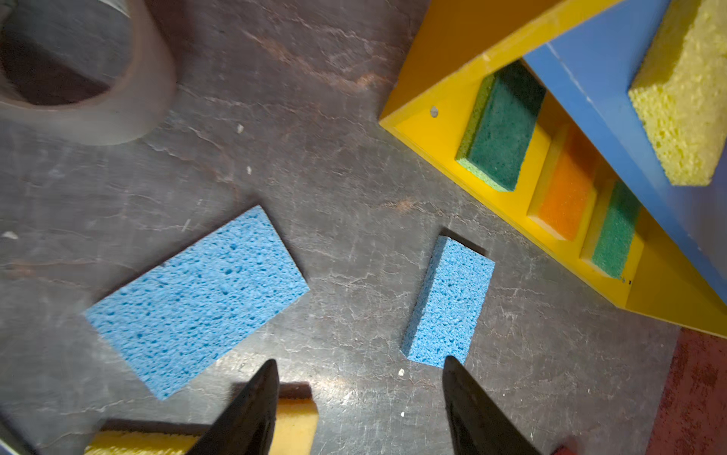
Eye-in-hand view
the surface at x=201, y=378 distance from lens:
7.7 inches
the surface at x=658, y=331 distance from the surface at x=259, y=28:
31.3 inches
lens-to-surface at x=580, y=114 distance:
5.3 inches
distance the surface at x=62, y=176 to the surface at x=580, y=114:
11.9 inches
